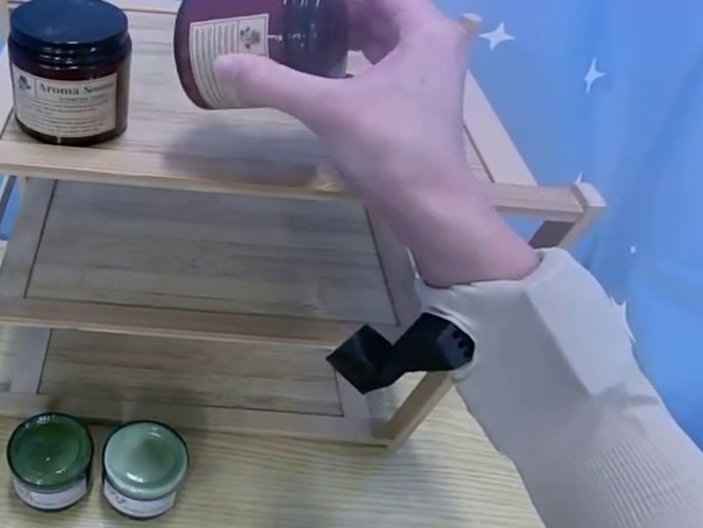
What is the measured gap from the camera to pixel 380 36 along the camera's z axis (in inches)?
11.80

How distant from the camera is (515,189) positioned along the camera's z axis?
0.367 meters

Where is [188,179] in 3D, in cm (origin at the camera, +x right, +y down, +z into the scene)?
(-7.6, -4.5, 30.3)

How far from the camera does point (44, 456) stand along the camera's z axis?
41.4cm

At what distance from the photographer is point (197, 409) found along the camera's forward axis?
52.3 cm

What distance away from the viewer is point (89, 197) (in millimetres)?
473

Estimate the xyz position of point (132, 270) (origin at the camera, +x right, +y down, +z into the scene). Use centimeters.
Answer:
(-15.0, 0.6, 43.5)

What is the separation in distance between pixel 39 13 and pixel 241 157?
126mm

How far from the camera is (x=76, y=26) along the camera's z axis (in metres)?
0.274

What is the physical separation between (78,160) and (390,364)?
7.06 inches

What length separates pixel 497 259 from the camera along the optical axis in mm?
274

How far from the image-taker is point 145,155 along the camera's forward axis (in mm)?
311

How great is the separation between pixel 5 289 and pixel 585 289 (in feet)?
1.078

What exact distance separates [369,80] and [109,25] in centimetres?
12.6

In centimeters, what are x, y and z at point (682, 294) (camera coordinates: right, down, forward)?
(27.0, 2.8, 66.8)

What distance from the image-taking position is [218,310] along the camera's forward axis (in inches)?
17.10
